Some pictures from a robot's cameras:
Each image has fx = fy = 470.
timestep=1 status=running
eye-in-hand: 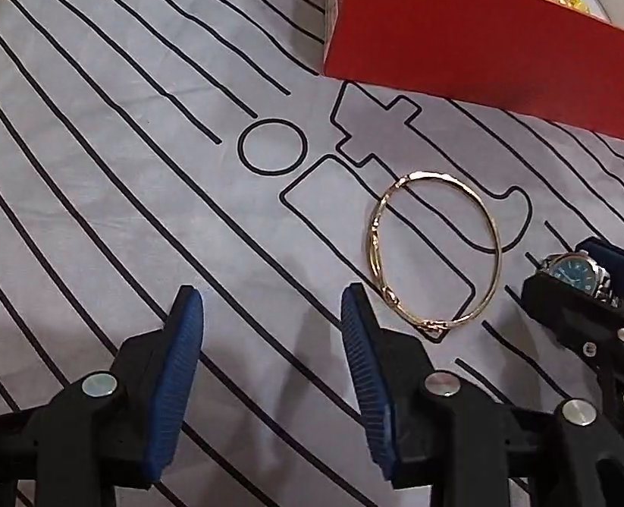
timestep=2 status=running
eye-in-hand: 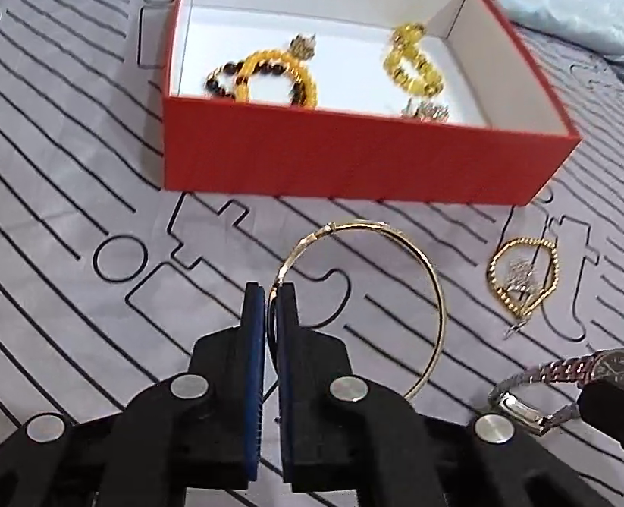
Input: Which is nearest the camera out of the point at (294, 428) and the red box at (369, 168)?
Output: The point at (294, 428) is the nearer one.
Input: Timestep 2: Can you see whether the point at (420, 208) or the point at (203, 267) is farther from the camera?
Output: My answer is the point at (420, 208).
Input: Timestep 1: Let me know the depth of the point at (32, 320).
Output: The camera is 127 mm from the point at (32, 320).
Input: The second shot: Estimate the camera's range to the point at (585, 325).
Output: That's 252 mm.
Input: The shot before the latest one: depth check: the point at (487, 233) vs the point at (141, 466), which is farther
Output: The point at (487, 233) lies farther out.
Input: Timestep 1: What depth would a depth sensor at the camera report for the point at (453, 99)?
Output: The point at (453, 99) sits about 196 mm away.
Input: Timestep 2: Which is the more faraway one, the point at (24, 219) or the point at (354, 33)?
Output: The point at (354, 33), by depth.
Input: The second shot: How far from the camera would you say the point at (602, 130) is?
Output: The camera is 360 mm from the point at (602, 130).
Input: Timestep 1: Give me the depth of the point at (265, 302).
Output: The point at (265, 302) sits about 147 mm away.
